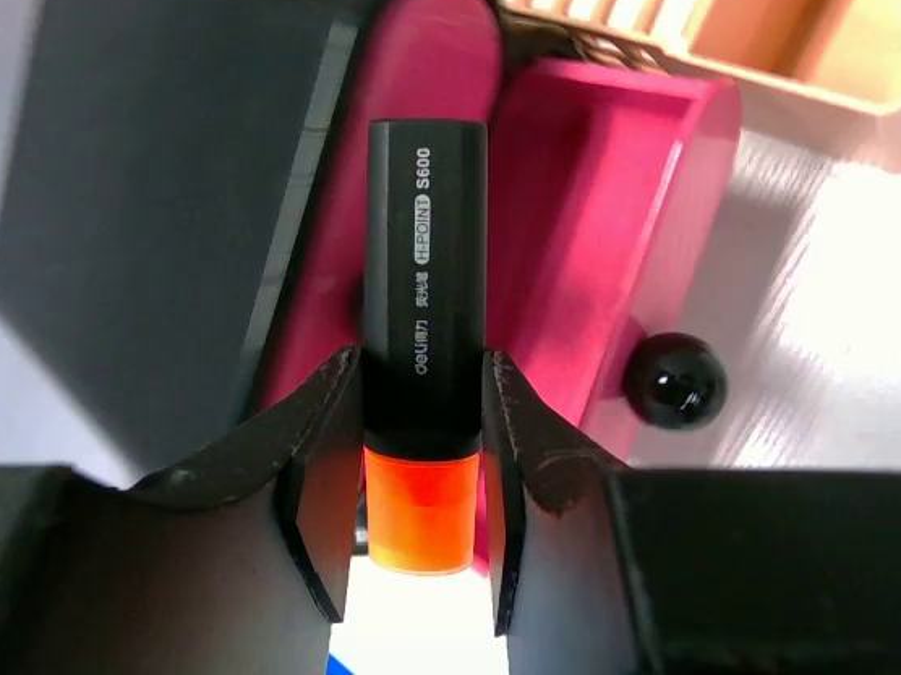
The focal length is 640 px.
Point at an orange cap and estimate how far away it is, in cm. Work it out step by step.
Location: (418, 500)
Edge pixels: (416, 571), (421, 462)
Size in pixels = sqrt((421 - 416)**2 + (571 - 462)**2) = 109 px
Actual size ~ 2.5 cm
Depth = focal length * actual size / size in pixels = 640 * 2.5 / 109 = 14.7 cm
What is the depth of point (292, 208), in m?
0.161
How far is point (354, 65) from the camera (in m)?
0.152
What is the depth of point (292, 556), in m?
0.078
